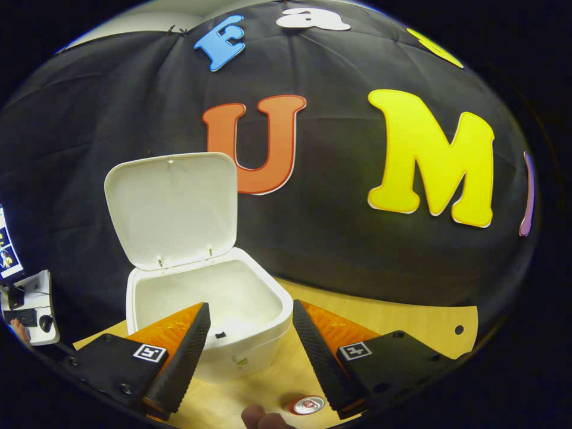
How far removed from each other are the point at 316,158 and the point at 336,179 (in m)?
0.074

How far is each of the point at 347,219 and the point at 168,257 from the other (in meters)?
0.389

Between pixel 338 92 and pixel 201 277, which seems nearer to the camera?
pixel 201 277

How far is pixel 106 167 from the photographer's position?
0.380 meters

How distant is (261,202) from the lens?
0.526 m

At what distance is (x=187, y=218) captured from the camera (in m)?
0.264

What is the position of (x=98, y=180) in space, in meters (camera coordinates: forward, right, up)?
(0.385, -0.605, 0.142)

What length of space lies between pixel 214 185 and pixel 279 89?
1.236ft

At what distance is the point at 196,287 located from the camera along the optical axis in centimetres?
31.2

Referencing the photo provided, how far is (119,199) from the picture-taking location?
181mm

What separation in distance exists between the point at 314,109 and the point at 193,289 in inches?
20.70

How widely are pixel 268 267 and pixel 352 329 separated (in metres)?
0.539

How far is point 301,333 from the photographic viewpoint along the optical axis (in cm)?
11.0

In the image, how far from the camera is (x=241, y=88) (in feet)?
1.459

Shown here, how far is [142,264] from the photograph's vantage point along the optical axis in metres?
0.231

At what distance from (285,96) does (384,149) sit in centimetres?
28.7

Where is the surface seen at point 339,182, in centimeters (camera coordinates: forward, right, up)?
(42.5, 12.5, 8.5)

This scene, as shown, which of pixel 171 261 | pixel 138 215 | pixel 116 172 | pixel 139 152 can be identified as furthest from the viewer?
pixel 139 152

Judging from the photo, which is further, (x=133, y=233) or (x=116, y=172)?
(x=133, y=233)

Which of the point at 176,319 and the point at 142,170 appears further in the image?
the point at 142,170

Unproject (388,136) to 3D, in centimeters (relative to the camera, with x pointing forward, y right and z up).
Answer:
(34.5, 23.3, 19.2)

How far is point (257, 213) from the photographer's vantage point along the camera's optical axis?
0.542m

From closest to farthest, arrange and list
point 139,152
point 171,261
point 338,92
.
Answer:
point 171,261
point 338,92
point 139,152
